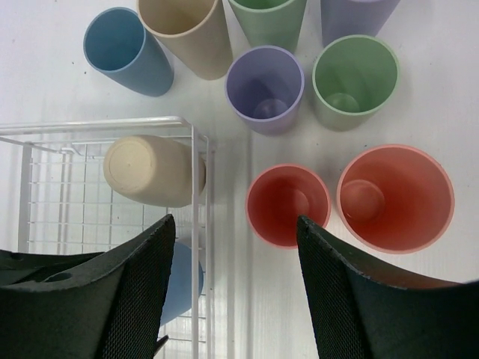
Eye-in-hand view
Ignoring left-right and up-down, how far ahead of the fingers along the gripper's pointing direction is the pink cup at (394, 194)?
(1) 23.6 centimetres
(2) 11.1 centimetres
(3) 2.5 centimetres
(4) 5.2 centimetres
2
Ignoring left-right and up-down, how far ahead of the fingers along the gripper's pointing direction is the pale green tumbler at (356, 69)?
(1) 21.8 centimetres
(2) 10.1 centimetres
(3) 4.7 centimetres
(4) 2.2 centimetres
1
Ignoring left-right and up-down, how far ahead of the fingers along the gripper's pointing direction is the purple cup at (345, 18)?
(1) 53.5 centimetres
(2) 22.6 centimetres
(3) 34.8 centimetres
2
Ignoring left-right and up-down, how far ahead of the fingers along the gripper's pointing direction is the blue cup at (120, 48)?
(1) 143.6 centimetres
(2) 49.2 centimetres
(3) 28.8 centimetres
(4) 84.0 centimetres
3
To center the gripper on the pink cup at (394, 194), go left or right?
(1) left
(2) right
2
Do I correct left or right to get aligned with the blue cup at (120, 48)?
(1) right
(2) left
2
